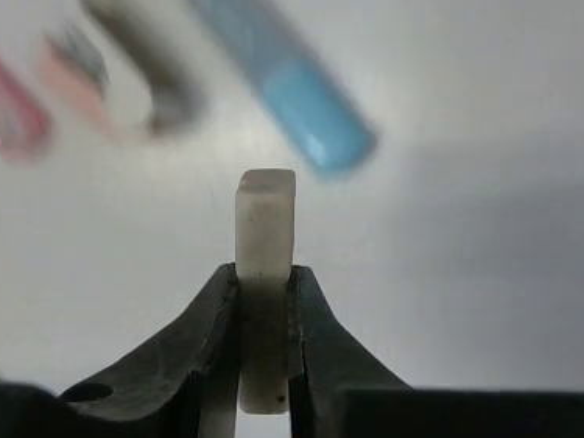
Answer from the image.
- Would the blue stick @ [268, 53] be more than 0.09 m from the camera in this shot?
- Yes
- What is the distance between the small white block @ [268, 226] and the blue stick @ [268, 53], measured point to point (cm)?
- Close to 11.0 cm.
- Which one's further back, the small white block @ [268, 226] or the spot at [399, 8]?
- I think the spot at [399, 8].
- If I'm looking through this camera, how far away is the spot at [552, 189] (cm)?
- Roughly 21.8 cm.
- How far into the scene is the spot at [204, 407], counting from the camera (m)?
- It's roughly 0.084 m from the lens.
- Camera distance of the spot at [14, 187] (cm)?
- Looks like 28.7 cm.
